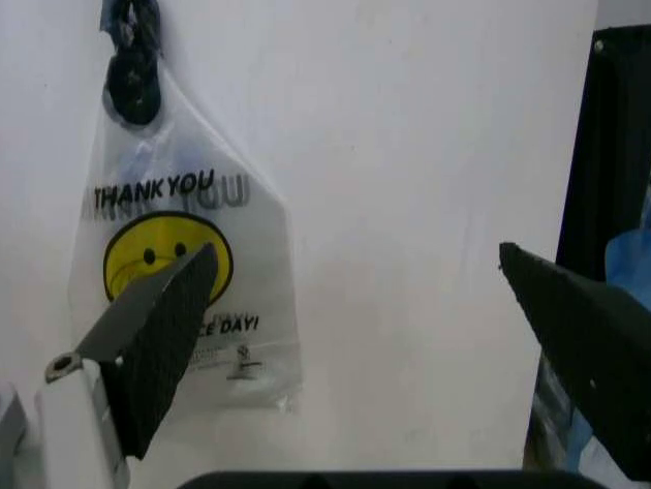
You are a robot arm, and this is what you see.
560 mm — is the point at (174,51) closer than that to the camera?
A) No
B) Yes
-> B)
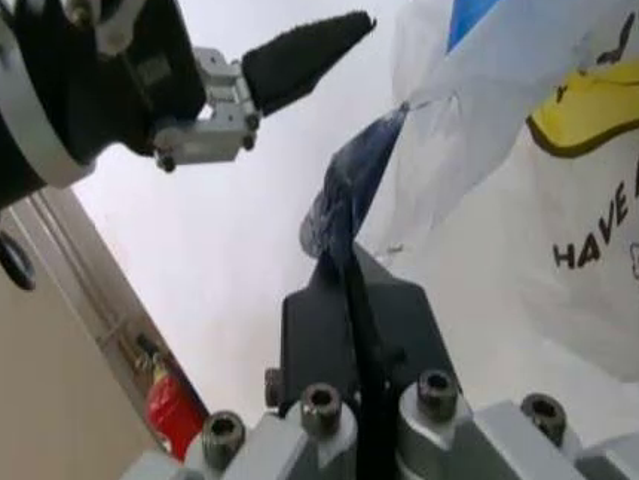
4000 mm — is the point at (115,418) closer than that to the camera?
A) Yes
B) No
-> A)
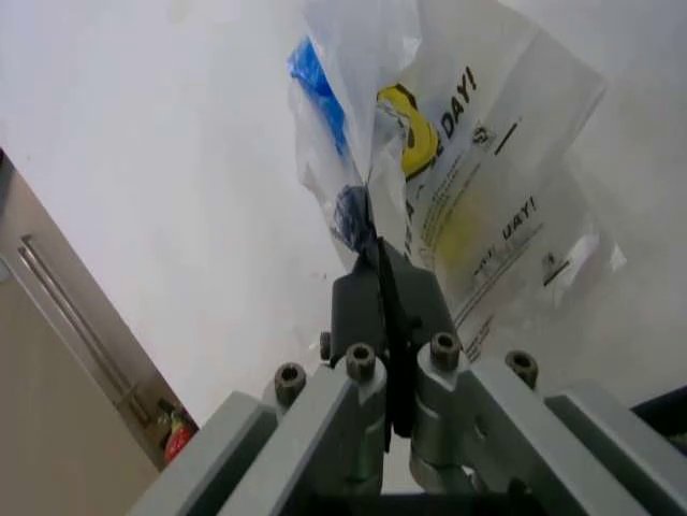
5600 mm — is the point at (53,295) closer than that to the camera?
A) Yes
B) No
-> A)
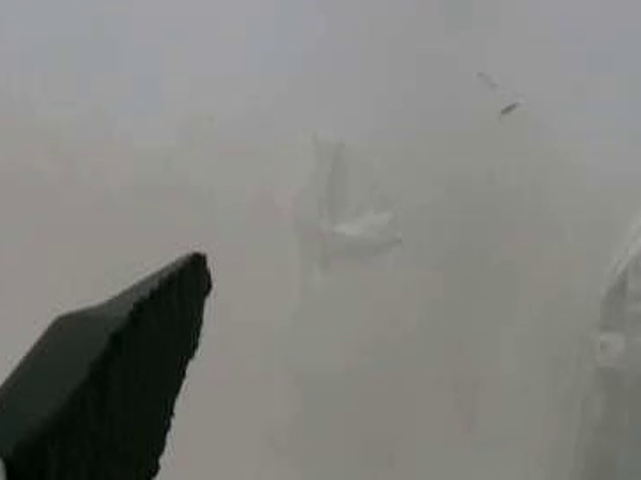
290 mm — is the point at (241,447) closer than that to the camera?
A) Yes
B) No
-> B)
